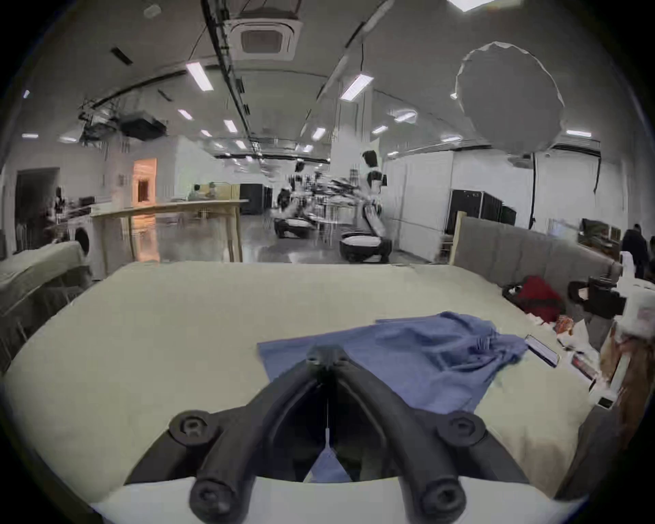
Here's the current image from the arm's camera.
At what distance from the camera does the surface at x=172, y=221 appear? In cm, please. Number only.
506
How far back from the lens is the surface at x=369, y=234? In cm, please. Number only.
266
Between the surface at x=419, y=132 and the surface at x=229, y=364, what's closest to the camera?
surface at x=229, y=364
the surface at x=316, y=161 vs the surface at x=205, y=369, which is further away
surface at x=316, y=161
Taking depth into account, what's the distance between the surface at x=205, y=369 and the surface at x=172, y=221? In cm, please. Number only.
707
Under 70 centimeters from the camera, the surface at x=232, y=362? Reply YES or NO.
YES.
